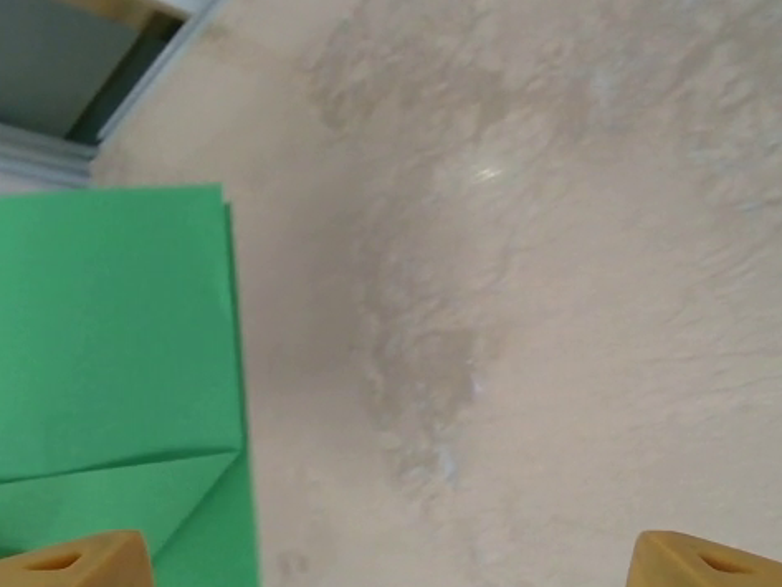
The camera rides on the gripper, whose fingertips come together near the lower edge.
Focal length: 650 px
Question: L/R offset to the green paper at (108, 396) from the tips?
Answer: 10.1 cm to the left

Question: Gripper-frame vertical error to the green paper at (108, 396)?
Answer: 5.4 cm down

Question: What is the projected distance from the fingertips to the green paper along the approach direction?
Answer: 12.6 cm

